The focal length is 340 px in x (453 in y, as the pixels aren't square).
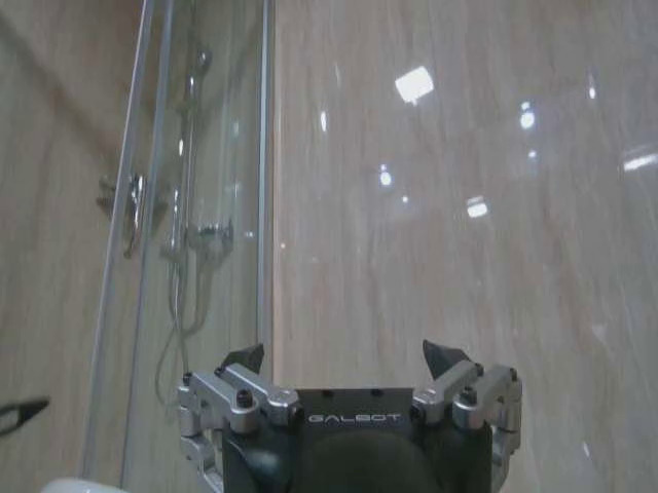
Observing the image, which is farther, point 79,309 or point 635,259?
point 79,309

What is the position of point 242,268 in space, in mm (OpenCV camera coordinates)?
(-300, 38, 1091)

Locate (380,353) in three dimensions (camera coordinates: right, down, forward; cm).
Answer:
(11.4, 18.3, 80.9)

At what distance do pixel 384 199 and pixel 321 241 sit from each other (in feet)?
0.695

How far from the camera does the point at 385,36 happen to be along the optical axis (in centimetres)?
96.5

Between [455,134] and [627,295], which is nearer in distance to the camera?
[627,295]

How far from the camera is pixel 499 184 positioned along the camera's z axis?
714 millimetres

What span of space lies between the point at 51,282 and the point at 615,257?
1739 millimetres

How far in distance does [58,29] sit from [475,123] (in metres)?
1.767

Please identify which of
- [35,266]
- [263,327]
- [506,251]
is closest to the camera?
[506,251]

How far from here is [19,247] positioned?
4.014 feet

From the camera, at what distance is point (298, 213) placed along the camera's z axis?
3.442 ft

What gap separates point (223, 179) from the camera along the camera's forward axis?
1143 millimetres

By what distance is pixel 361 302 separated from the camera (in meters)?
0.863

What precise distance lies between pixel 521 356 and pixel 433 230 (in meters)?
0.271

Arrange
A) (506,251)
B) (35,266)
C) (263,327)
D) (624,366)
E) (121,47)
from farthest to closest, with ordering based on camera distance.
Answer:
(121,47) > (35,266) > (263,327) > (506,251) > (624,366)

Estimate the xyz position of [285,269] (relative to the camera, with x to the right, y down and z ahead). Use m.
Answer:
(-0.151, 0.039, 1.041)

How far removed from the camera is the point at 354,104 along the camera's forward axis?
0.991 meters

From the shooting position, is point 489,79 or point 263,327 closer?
point 489,79

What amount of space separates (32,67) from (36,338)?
83.0 cm

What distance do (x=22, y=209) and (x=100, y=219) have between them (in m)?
0.256

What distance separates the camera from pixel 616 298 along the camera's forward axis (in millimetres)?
570

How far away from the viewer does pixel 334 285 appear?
923 millimetres
